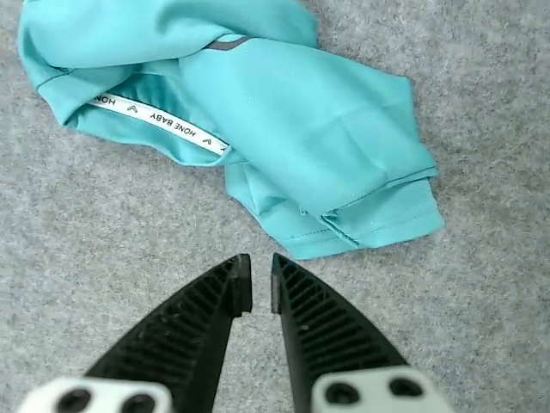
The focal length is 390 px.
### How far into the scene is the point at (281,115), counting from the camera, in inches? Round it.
7 in

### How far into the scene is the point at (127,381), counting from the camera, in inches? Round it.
3 in

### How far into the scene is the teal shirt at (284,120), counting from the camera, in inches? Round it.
7 in

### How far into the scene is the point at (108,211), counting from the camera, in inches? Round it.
10 in

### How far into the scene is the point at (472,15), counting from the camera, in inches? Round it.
9 in

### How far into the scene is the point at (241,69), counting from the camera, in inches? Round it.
7 in

